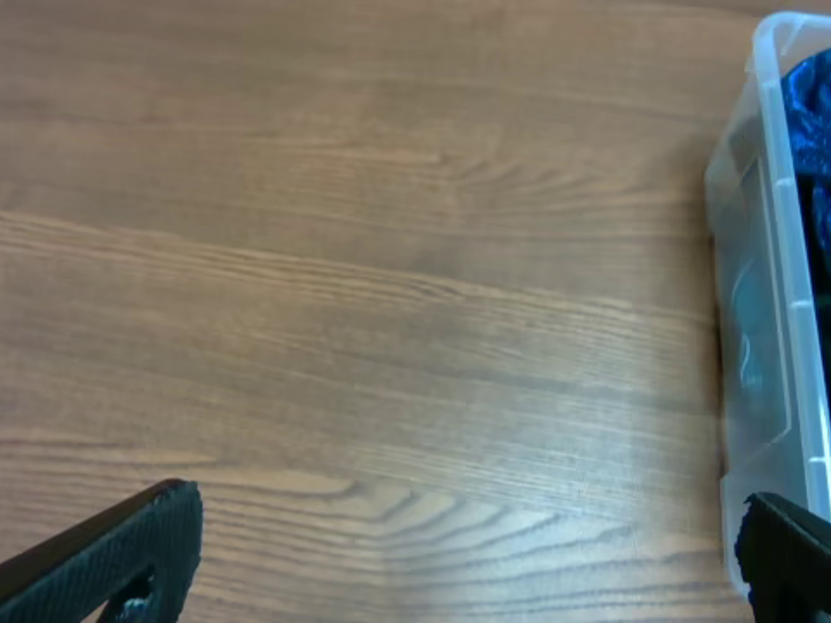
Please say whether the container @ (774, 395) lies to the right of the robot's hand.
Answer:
yes
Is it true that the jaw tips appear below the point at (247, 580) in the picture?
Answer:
no
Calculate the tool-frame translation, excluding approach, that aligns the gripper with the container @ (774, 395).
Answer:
right: 6.7 inches, down: 4.1 inches
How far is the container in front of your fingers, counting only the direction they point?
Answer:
7.3 inches
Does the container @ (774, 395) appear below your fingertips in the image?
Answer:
no
